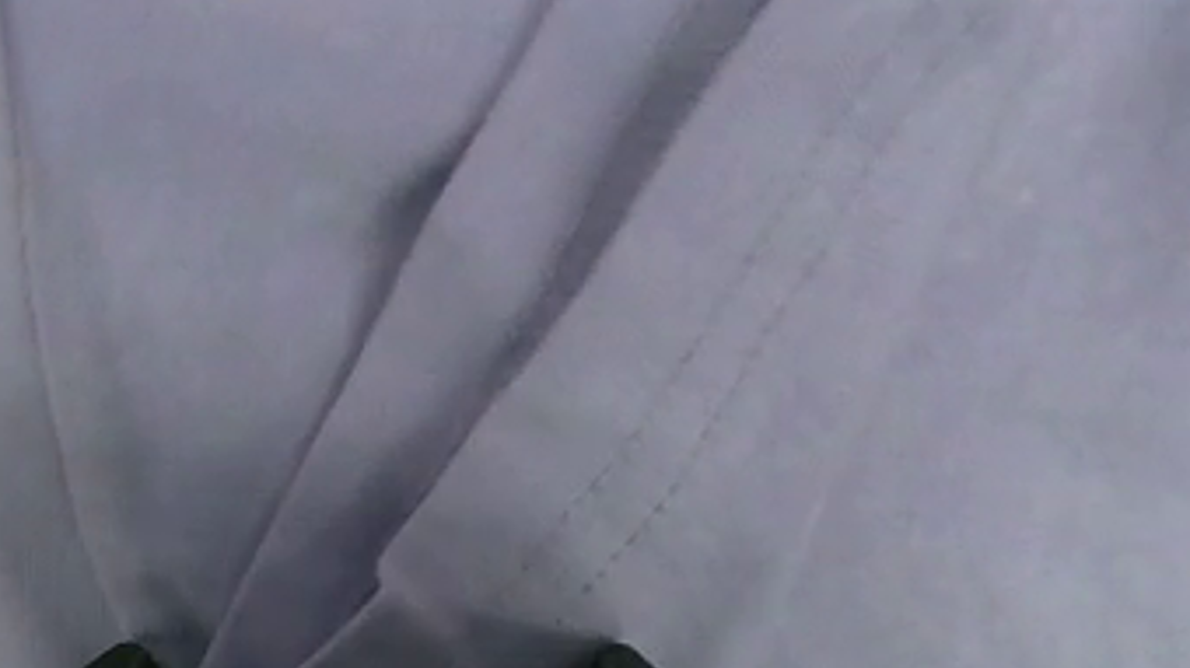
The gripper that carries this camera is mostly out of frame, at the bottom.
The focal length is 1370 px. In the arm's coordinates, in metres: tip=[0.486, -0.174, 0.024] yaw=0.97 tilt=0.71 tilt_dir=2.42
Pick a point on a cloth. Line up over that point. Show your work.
Cloth: at (372, 187)
Where the gripper would land: (372, 661)
Gap right in the picture: about 0.001 m
Gap up in the picture: about 0.050 m
Picture right, in the arm's axes = (cos(yaw), sin(yaw)) = (cos(0.97), sin(0.97)) = (0.565, 0.825)
Picture up, in the arm's axes = (-sin(yaw), cos(yaw)) = (-0.825, 0.565)
Move = gap right * picture right + gap up * picture up = 0.001 * (0.565, 0.825) + 0.050 * (-0.825, 0.565) = (-0.041, 0.029) m
Target = tip + move = (0.486, -0.174) + (-0.041, 0.029) = (0.445, -0.145) m
Distance to move = sqrt((-0.041)^2 + 0.029^2) = 0.050 m
Lined up before the move (within 0.02 m)? 0.050 >= 0.02, so no
